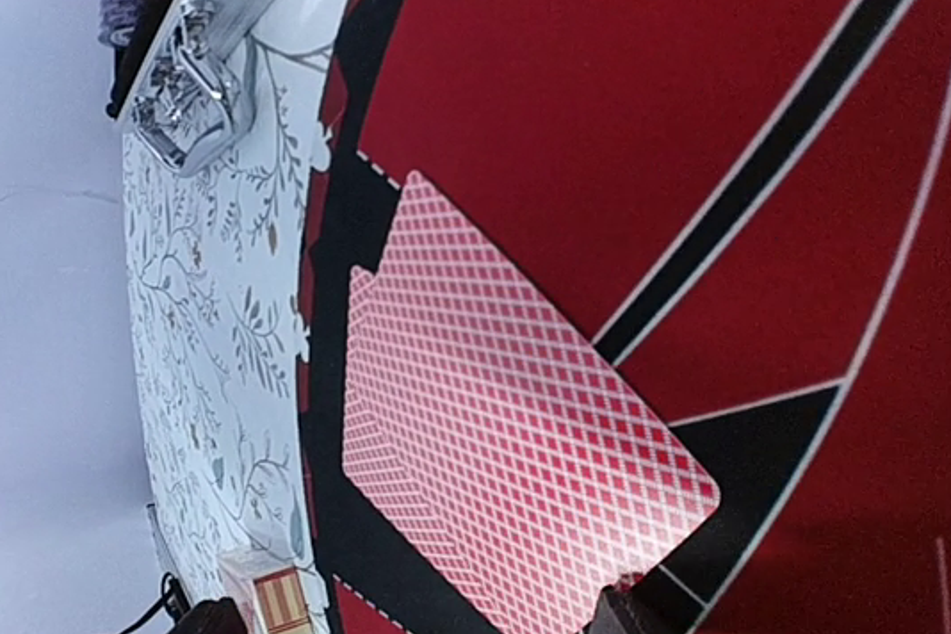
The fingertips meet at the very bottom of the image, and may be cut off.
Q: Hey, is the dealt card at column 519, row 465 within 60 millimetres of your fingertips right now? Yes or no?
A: Yes.
